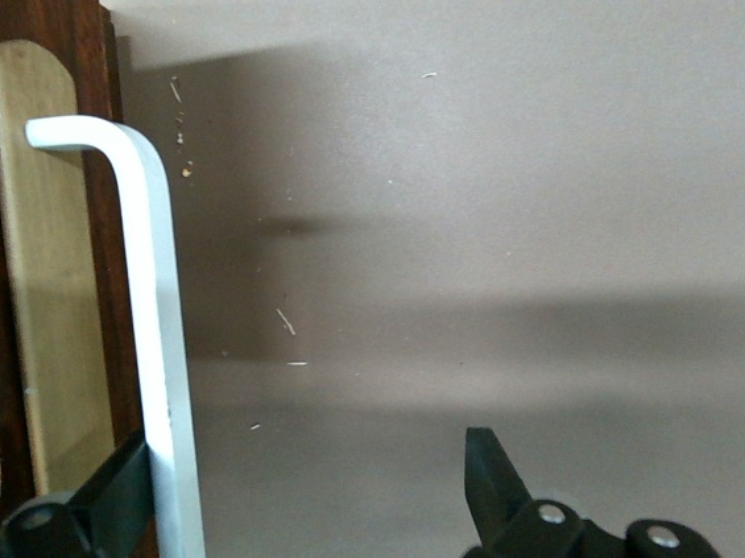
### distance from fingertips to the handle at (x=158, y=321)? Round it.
0.07 m.

